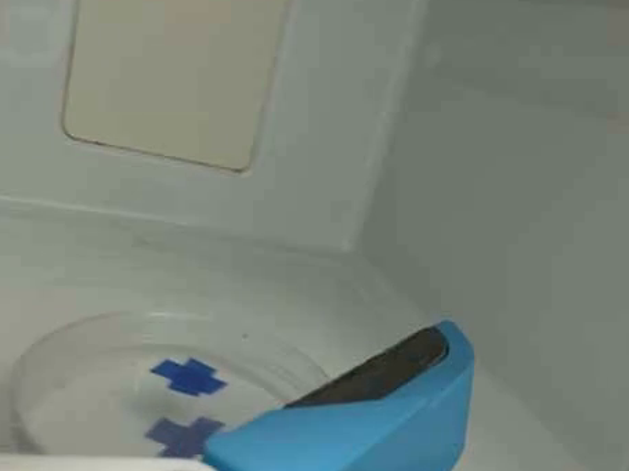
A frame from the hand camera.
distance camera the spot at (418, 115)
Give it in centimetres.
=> approx. 37.9 cm
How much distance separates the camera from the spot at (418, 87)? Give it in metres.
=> approx. 0.383 m
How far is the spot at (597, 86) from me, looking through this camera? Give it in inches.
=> approx. 9.8 in
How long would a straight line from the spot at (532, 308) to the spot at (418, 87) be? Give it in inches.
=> approx. 7.0 in
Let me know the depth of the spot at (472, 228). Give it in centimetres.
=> approx. 31.3 cm
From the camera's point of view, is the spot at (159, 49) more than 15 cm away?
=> yes
